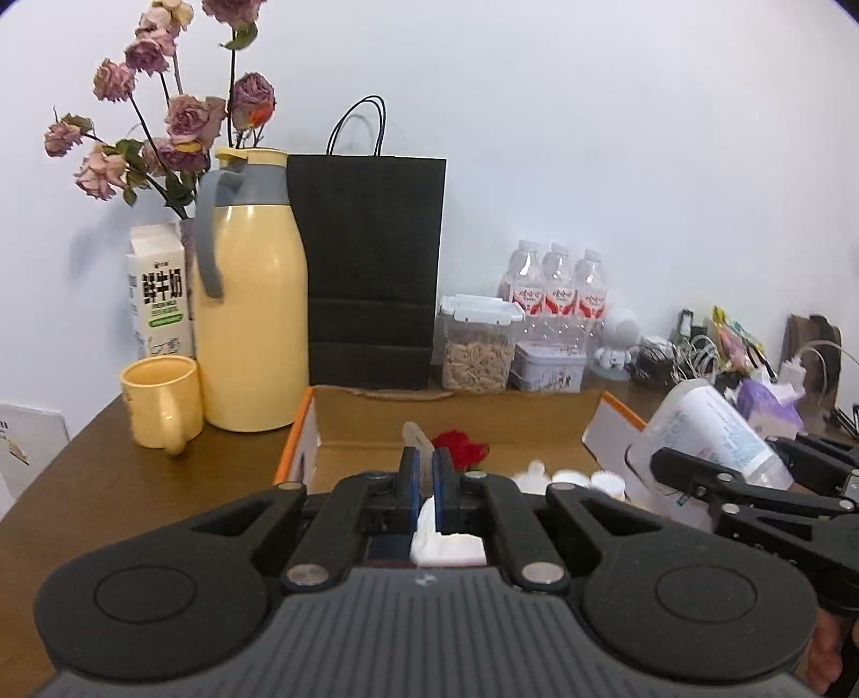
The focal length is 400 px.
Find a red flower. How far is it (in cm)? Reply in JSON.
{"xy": [462, 449], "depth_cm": 37.2}
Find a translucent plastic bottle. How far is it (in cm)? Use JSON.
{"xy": [709, 430], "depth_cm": 15.7}
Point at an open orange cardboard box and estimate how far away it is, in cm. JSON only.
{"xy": [301, 424], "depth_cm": 31.6}
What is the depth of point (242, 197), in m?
0.358
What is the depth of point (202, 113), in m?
0.336
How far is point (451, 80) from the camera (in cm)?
54.0
